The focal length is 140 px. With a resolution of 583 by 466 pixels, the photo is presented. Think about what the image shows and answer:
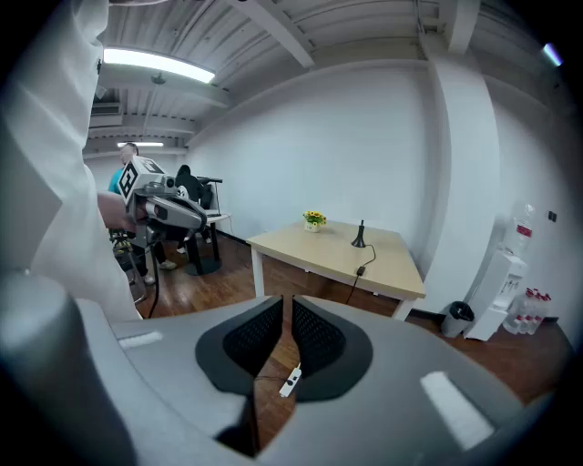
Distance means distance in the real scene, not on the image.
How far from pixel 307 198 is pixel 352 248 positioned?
3.168ft

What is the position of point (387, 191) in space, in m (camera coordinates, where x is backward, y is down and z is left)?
(-1.142, -0.361, -0.912)

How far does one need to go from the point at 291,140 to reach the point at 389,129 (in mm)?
1121

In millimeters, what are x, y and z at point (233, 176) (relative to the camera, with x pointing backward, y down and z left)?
(-2271, -956, 1064)

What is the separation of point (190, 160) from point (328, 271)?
4.62m

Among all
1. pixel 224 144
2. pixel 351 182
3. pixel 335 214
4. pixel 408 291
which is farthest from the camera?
pixel 224 144

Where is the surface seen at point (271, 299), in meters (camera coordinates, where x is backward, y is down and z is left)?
(-0.095, 0.053, 0.016)

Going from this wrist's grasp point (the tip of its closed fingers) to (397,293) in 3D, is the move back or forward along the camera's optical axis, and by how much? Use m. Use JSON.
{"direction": "forward", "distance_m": 0.333}

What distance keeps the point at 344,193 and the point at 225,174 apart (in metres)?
2.21

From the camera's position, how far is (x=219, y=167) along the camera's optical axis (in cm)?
244.9

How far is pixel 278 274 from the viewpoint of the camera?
5.451 feet

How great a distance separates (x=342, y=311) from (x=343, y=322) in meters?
0.01

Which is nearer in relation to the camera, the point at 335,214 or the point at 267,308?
the point at 267,308

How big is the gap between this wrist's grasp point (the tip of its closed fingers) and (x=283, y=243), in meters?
0.74

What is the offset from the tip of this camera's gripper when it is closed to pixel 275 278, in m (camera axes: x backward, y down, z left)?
(-1.483, 0.539, 0.199)

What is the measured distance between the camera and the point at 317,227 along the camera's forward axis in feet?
3.45

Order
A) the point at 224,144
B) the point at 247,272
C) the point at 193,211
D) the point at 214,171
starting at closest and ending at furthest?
the point at 193,211
the point at 247,272
the point at 224,144
the point at 214,171

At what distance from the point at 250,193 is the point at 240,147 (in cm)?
82.9

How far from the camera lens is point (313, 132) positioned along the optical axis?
4.533 ft

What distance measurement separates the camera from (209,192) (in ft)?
9.13

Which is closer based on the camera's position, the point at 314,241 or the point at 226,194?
the point at 314,241

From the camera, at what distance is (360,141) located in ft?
3.80

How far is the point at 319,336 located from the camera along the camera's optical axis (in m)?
0.07

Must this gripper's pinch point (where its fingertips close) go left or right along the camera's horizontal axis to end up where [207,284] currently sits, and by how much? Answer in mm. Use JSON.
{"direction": "left", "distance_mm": 971}

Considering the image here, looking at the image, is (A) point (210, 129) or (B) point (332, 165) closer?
(B) point (332, 165)

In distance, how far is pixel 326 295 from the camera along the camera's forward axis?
1.34 metres

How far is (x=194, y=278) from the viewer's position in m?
1.43
